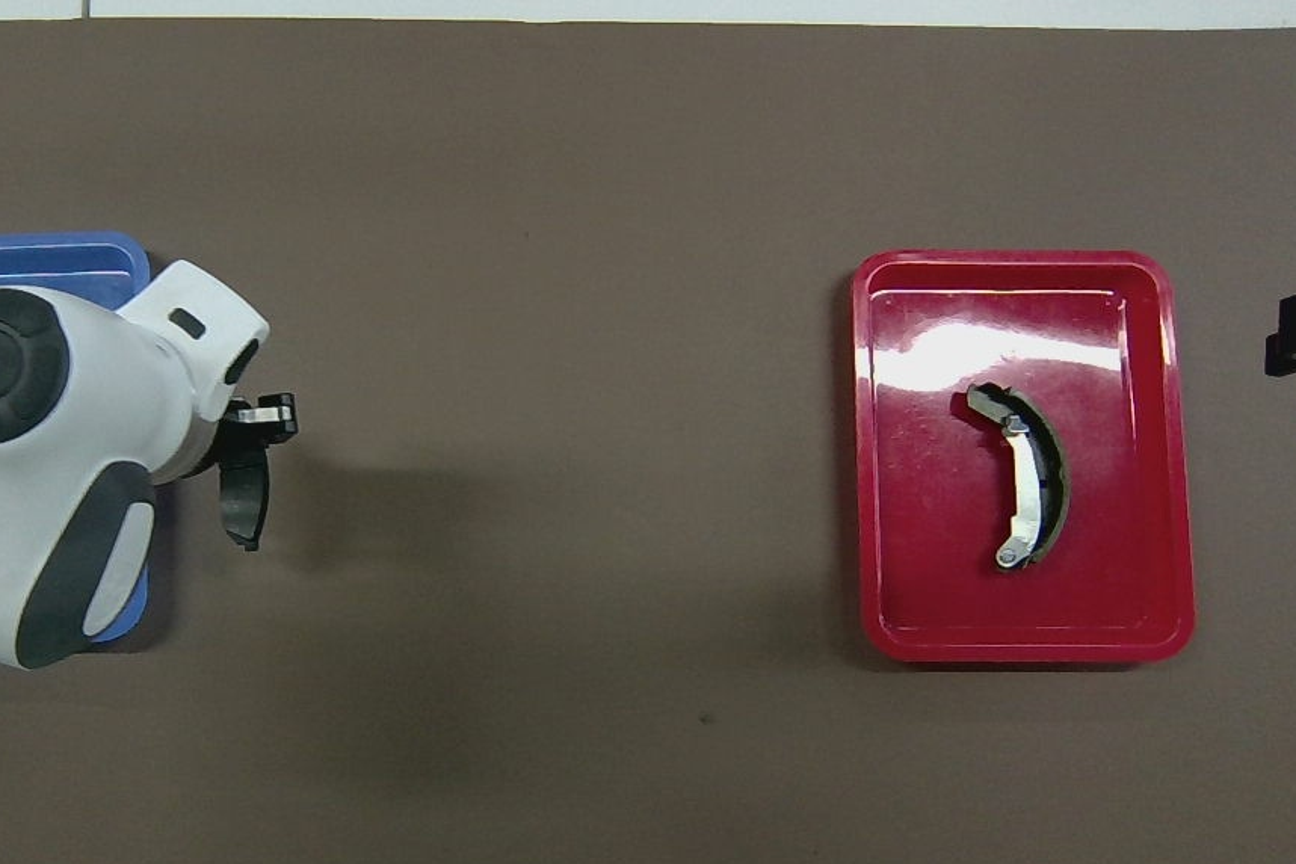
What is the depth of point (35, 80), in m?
0.894
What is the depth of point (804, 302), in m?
0.876
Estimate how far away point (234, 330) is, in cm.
58.5
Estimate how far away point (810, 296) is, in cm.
87.6
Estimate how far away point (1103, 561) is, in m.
0.844
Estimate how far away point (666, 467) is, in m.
0.854
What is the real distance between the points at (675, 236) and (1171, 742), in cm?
57.7
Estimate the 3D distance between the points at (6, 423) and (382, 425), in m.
0.442
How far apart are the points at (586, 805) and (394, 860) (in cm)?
15.8
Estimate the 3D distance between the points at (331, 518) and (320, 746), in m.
0.184
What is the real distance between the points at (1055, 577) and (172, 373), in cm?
70.2
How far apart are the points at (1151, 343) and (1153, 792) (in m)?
0.360
